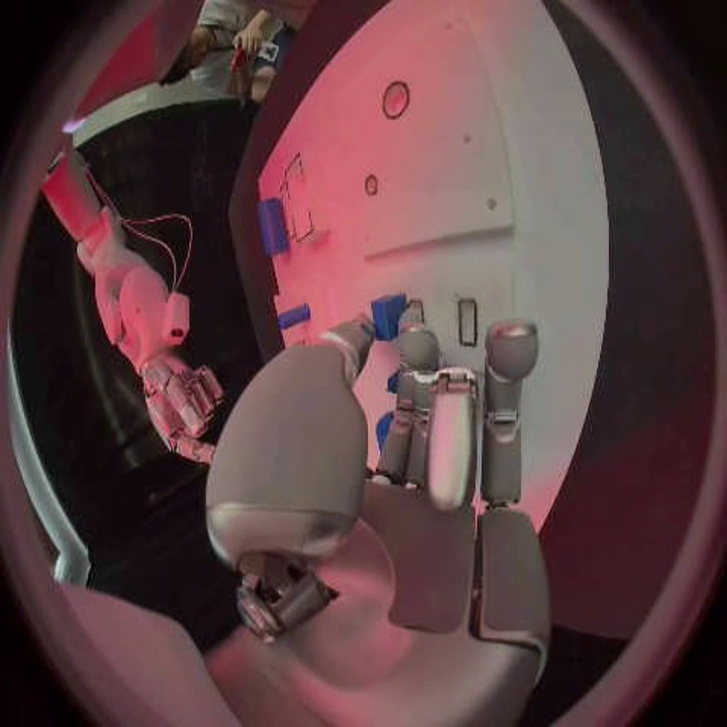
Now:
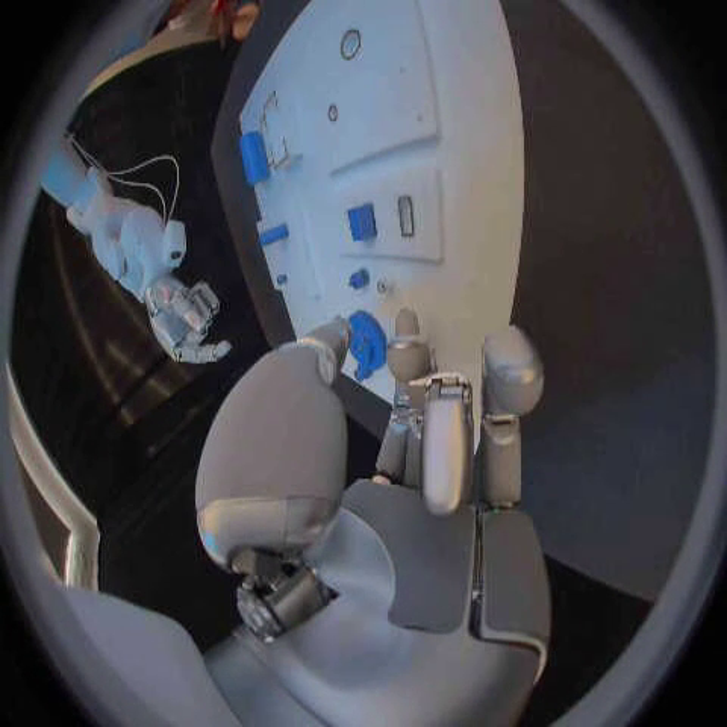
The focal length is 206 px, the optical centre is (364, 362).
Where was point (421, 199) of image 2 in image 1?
[488, 303]
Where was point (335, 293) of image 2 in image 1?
[364, 391]
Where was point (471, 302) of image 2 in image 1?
[536, 419]
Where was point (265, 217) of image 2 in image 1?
[284, 296]
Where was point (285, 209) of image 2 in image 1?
[308, 291]
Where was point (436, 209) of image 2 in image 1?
[507, 317]
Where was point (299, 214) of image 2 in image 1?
[324, 299]
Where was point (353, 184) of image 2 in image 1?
[396, 273]
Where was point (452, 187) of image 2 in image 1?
[525, 289]
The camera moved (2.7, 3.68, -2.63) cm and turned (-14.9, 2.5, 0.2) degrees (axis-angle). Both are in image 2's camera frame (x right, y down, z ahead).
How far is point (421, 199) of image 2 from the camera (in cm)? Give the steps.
In image 1: (488, 303)
Lens distortion: too large to triangulate
Depth by eye: about 12.2 cm
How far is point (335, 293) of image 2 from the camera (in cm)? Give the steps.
In image 1: (364, 391)
Lens distortion: too large to triangulate
Depth by eye: about 25.4 cm
